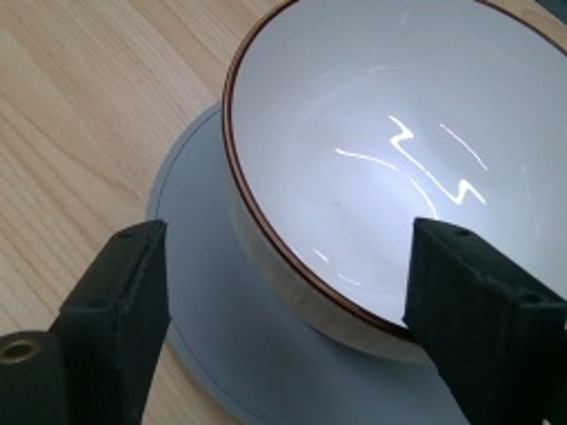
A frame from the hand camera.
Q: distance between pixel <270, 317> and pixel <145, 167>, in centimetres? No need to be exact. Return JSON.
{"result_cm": 8}
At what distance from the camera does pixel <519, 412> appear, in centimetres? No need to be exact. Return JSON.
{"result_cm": 7}
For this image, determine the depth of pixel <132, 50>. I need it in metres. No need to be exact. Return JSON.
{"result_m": 0.21}
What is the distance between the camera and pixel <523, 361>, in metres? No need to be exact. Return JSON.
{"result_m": 0.07}
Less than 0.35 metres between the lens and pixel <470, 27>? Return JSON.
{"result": true}
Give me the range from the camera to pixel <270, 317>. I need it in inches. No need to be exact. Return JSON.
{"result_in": 7}
